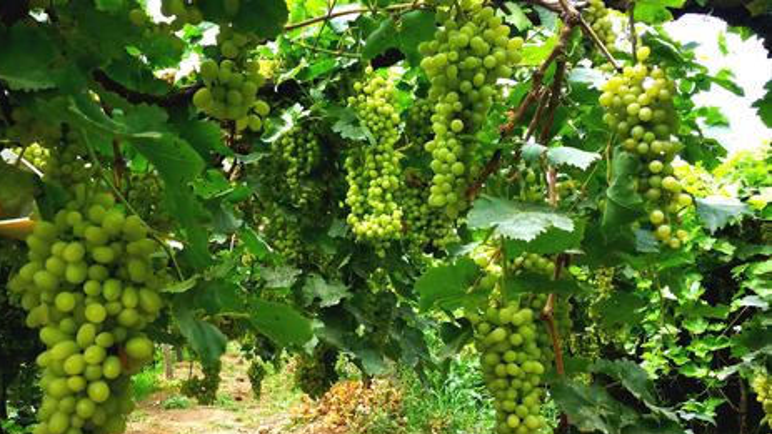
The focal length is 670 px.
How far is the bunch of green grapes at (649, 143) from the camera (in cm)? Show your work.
Edges: (614, 73), (684, 239)
Physical size ≈ 32.9 cm
Size in the image = √((684 - 614)² + (239 - 73)²) = 180 px
Depth = focal length · physical size / size in the image = 670 · 32.9 / 180 = 122.5 cm
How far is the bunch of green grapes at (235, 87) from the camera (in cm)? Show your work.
Edges: (234, 30), (234, 133)
Physical size ≈ 17.1 cm
Size in the image = 133 - 30 = 103 px
Depth = focal length · physical size / size in the image = 670 · 17.1 / 103 = 111.2 cm
